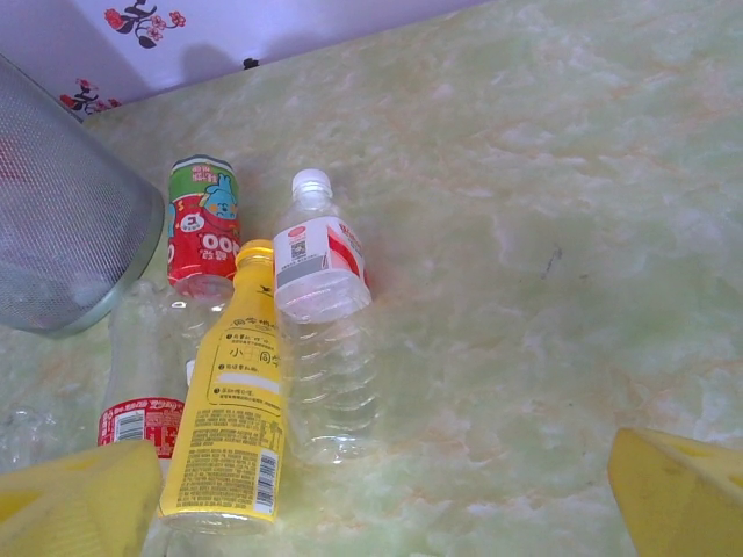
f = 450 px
Input: Robot self-check: advance 20 cm in gripper direction; still short of the yellow bottle near <221, 490>? (Y/N)
Output: N
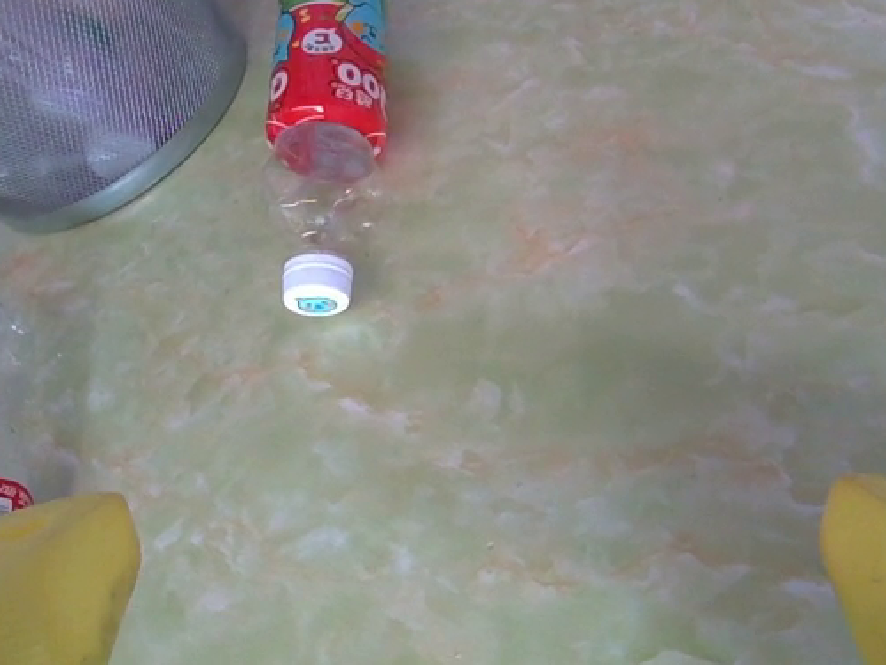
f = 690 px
Input: Robot self-check: advance 10 cm in gripper direction; still short of the label near <326, 77>? (Y/N)
Output: Y
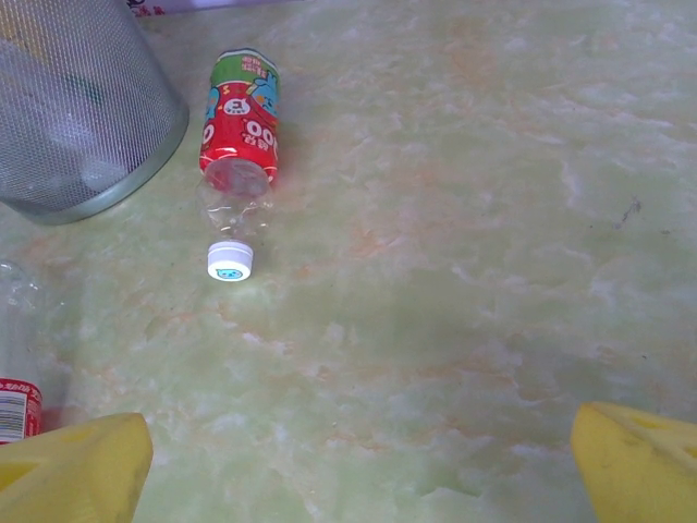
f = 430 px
Input: Robot self-check: advance 41 cm in gripper direction; still short of the label near <243, 97>? (Y/N)
Output: N
